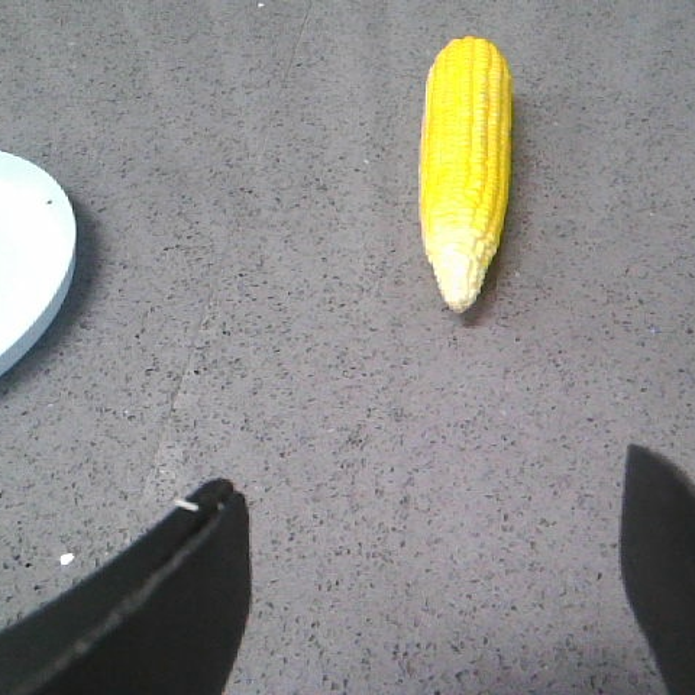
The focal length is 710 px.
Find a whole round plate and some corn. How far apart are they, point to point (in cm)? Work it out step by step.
Whole round plate: at (19, 213), depth ≈ 38.4 cm
Corn: at (466, 107), depth ≈ 37.5 cm
Gap in the image plane ≈ 24.5 cm
Depth gap = 38.4 − 37.5 = 0.9 cm
Distance = √(gap in the image plane² + depth gap²) = √(24.5² + 0.9²) = 24.5 cm
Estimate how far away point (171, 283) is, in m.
0.36
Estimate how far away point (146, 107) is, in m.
0.45
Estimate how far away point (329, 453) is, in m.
0.30
